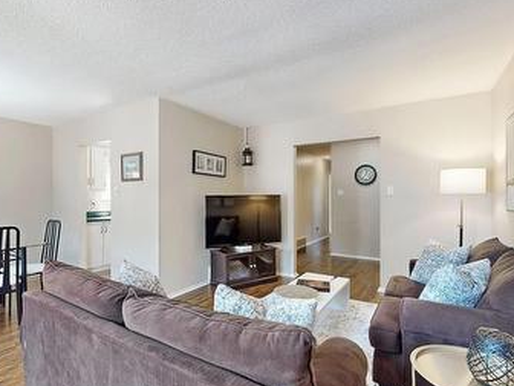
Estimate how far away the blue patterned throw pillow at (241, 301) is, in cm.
140.0
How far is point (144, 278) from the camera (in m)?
1.686
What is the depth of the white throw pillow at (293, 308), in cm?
138.8
